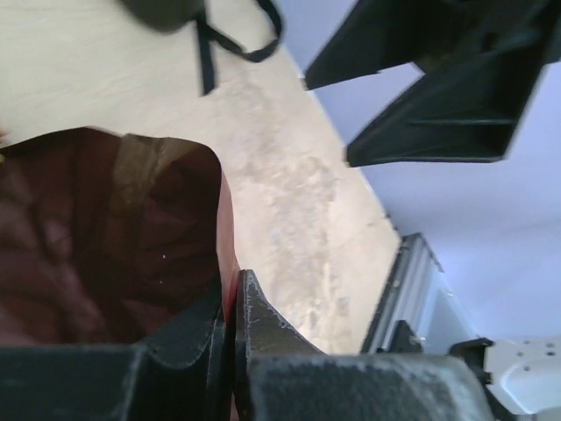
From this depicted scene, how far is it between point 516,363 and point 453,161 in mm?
325

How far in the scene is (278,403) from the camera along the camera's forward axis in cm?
3.0

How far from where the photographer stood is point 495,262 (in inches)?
27.46

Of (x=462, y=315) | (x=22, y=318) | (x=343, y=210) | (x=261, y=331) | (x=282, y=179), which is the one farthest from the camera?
(x=462, y=315)

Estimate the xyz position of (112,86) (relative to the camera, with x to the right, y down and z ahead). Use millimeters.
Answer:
(-158, -116, 344)

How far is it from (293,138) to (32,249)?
1.180ft

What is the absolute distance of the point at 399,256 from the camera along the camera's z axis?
2.234 feet

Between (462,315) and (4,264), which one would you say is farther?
(462,315)

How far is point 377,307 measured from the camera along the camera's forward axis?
0.57 metres

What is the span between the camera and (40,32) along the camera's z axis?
1.010 feet

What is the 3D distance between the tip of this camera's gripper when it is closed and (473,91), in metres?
0.14

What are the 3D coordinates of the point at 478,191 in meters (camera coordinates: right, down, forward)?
(0.322, -0.031, 0.637)

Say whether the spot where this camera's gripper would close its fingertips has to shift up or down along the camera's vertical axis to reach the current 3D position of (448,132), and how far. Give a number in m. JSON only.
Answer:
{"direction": "up", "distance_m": 0.066}

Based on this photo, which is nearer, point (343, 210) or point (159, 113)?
point (159, 113)

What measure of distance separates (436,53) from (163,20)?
0.926ft

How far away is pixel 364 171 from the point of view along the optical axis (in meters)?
0.70

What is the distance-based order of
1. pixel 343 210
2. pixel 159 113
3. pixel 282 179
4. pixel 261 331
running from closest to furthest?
1. pixel 261 331
2. pixel 159 113
3. pixel 282 179
4. pixel 343 210

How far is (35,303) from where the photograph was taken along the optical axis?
0.828 feet

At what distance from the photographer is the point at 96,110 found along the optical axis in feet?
1.07

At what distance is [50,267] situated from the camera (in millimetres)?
264

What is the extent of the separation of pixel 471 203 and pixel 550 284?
0.20 meters

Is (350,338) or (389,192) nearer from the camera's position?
(350,338)

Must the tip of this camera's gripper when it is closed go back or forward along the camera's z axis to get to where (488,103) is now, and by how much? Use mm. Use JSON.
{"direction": "forward", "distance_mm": 45}

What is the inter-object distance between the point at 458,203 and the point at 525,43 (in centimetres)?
54.0

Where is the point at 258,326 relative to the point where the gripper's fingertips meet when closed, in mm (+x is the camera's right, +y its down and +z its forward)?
(11, 1, -62)

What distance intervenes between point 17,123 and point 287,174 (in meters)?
0.31

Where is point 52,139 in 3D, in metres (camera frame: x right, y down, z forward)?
(-0.174, -0.054, 0.276)
